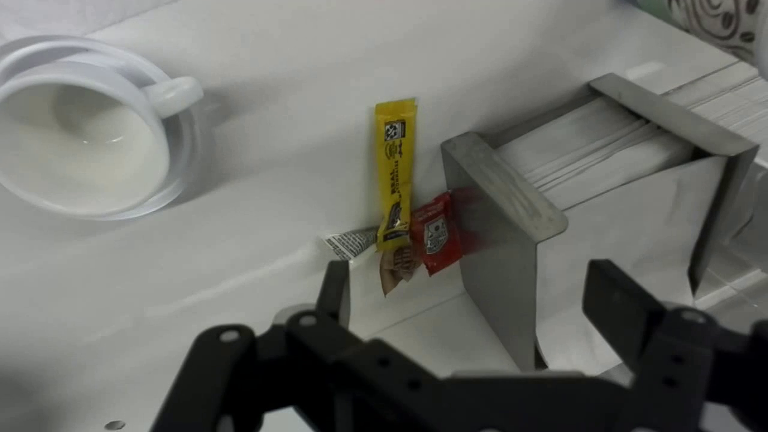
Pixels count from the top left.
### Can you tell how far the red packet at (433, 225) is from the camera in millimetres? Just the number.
329

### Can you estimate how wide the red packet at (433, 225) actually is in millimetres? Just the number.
39

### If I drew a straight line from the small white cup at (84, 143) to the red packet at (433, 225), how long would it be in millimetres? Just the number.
221

